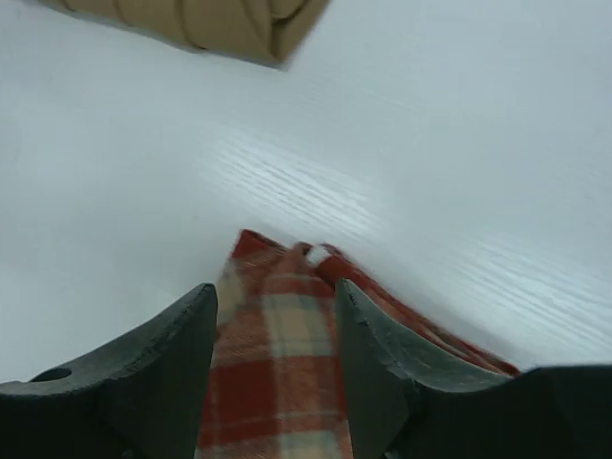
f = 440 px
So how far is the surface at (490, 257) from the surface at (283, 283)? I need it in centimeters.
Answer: Roughly 14.2 cm in a straight line.
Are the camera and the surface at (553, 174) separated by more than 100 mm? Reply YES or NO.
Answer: YES
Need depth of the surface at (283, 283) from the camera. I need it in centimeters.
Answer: It's 29.6 cm away.
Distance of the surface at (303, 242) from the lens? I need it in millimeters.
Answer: 312 mm or so.
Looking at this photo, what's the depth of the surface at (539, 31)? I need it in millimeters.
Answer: Approximately 305 mm.
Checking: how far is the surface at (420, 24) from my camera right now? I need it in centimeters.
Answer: Somewhere near 32.1 cm.
